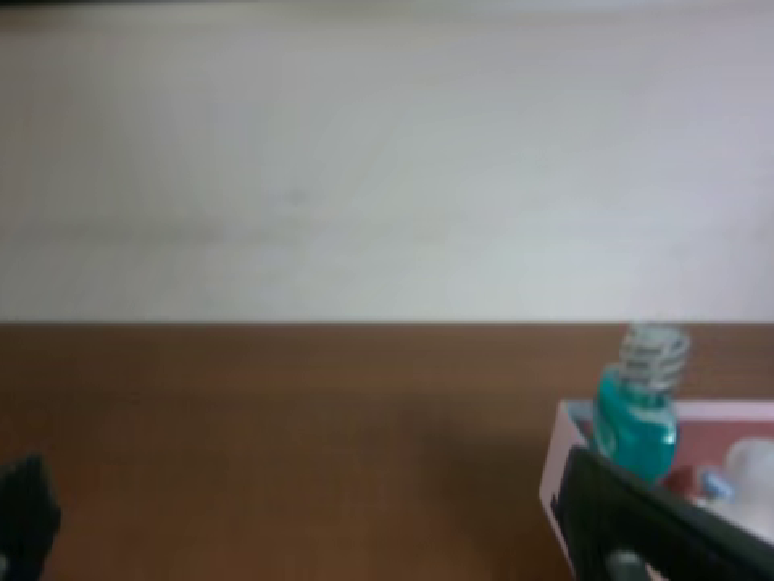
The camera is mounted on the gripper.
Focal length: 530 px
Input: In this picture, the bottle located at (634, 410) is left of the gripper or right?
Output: Right.
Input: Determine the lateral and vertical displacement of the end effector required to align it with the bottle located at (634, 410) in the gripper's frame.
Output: Right by 19.1 centimeters / down by 12.5 centimeters.
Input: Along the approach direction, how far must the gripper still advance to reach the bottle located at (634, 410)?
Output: 17.4 centimeters.
